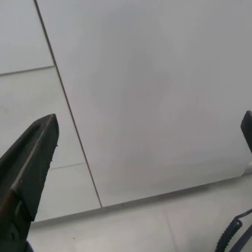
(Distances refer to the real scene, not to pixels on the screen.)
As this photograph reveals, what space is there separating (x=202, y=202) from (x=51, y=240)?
17.85 inches

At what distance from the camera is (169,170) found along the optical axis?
0.561 m

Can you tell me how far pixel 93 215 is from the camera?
743 mm

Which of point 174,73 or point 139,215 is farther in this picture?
point 139,215

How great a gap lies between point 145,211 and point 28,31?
613 mm

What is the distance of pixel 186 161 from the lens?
0.550m

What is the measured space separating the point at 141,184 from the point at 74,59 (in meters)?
0.365

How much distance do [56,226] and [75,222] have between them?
0.182ft

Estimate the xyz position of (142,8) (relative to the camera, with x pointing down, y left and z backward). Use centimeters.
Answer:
(-12.5, -1.8, -26.8)

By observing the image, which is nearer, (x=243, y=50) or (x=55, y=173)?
(x=243, y=50)

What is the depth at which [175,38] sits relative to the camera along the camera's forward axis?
0.996 ft

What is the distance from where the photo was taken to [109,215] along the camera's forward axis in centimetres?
73.7

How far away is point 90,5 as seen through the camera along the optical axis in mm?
255

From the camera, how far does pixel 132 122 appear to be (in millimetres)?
406

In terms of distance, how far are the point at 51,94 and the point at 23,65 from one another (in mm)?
51

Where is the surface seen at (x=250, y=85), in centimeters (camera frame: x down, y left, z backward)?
(-6.6, -20.3, -40.3)

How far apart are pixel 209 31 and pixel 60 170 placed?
339 millimetres

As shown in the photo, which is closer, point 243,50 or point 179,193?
point 243,50

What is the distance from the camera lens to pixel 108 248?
0.680 m

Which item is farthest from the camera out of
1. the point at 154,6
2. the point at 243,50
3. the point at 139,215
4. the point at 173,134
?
the point at 139,215

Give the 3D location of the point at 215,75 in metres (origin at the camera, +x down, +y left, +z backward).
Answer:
(-0.074, -0.131, -0.367)

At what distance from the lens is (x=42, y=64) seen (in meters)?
0.296

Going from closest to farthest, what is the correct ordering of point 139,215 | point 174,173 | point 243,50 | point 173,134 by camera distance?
point 243,50, point 173,134, point 174,173, point 139,215
